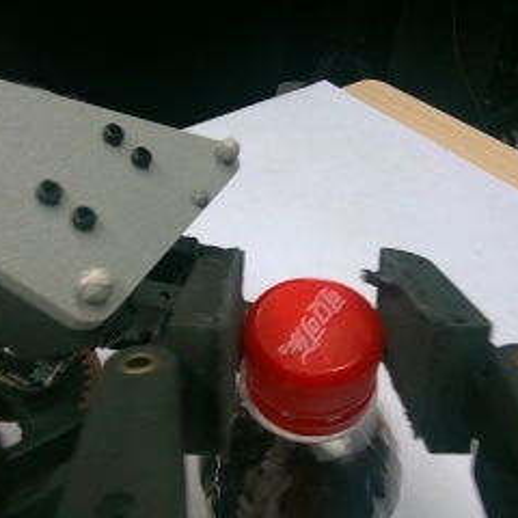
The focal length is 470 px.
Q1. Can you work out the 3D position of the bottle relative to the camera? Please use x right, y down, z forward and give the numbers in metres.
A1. [0.010, 0.053, 0.120]

